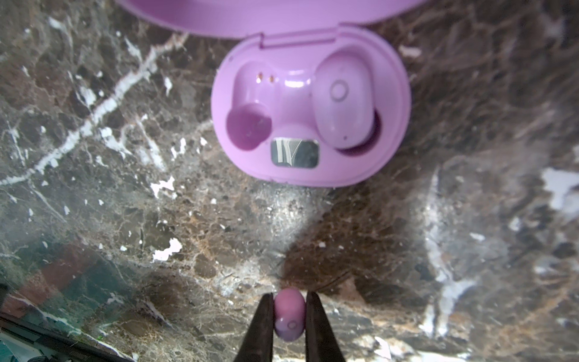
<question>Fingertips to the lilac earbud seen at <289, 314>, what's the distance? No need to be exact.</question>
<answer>~0.01 m.</answer>
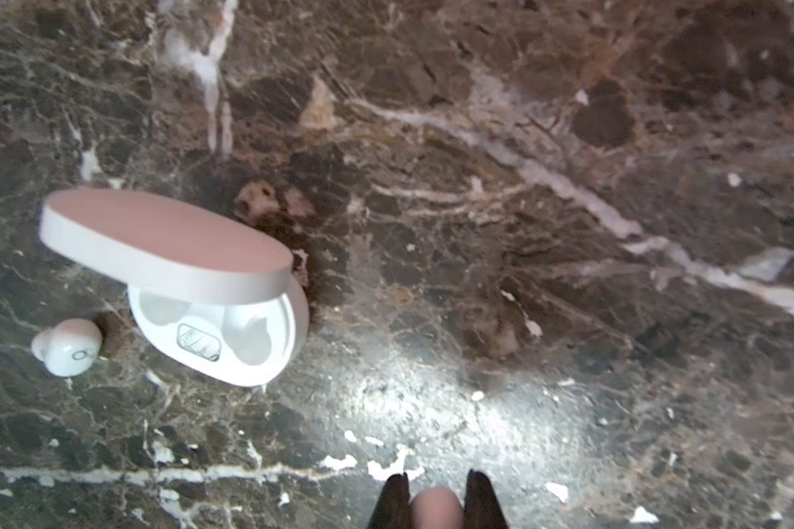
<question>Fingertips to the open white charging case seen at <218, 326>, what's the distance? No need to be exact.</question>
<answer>~0.08 m.</answer>
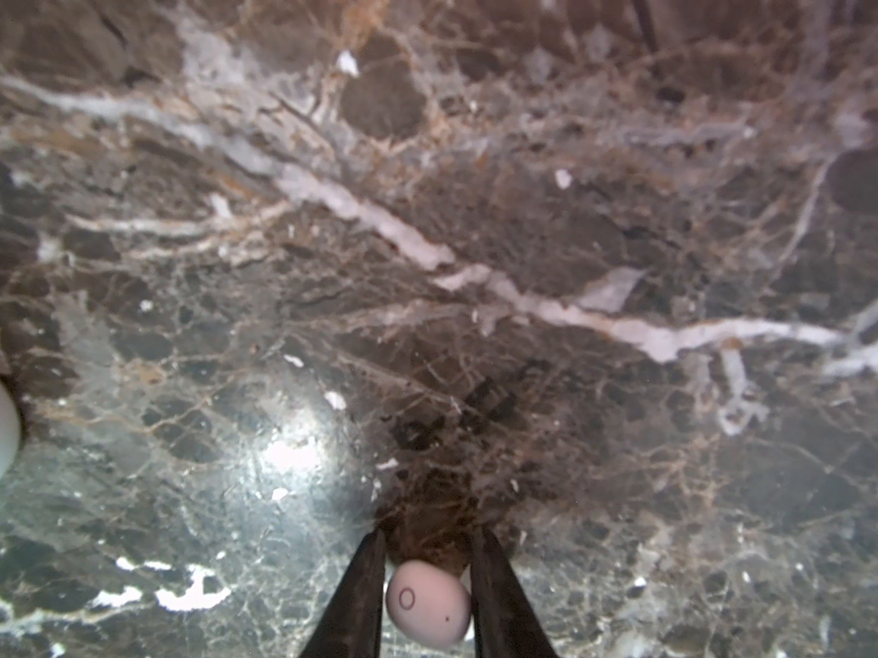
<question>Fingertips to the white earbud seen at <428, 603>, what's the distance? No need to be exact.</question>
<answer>~0.01 m.</answer>
